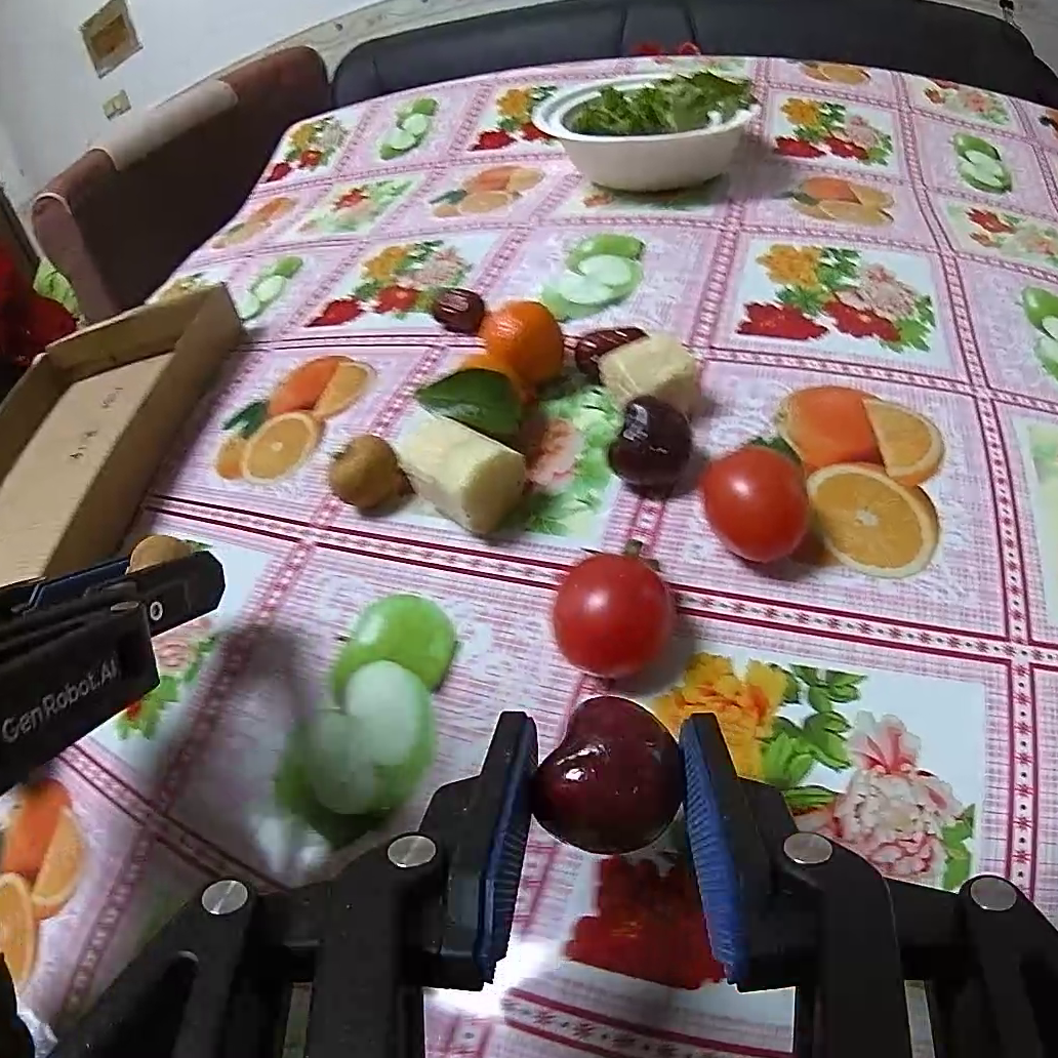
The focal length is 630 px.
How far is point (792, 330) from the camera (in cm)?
26.2
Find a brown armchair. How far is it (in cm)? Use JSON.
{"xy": [133, 207], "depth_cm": 95.1}
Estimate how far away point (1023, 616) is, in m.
0.167
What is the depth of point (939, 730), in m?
0.152
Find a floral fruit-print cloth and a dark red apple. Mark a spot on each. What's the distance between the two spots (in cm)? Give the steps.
Floral fruit-print cloth: pixel (1050, 628), depth ~ 16.3 cm
Dark red apple: pixel (606, 790), depth ~ 10.7 cm
Gap in the image plane ~ 14.2 cm
Depth gap = 16.3 - 10.7 = 5.6 cm
Total distance = sqrt(gap in the image plane**2 + depth gap**2) = sqrt(14.2**2 + 5.6**2) = 15.3 cm
